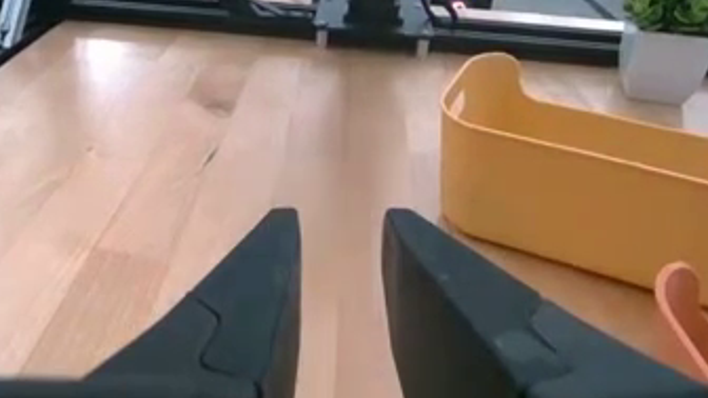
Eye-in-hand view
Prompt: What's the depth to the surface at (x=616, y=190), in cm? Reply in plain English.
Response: The camera is 41 centimetres from the surface at (x=616, y=190).

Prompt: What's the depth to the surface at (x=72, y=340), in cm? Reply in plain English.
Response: The camera is 33 centimetres from the surface at (x=72, y=340).

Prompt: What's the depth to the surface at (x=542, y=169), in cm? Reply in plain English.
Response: The camera is 41 centimetres from the surface at (x=542, y=169).

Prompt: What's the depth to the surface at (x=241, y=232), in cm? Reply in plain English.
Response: The camera is 42 centimetres from the surface at (x=241, y=232).

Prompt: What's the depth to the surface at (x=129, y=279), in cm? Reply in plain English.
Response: The camera is 37 centimetres from the surface at (x=129, y=279).

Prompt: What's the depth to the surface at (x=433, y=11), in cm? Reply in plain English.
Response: The camera is 81 centimetres from the surface at (x=433, y=11).

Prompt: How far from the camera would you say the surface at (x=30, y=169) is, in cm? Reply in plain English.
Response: I'd estimate 46 centimetres.

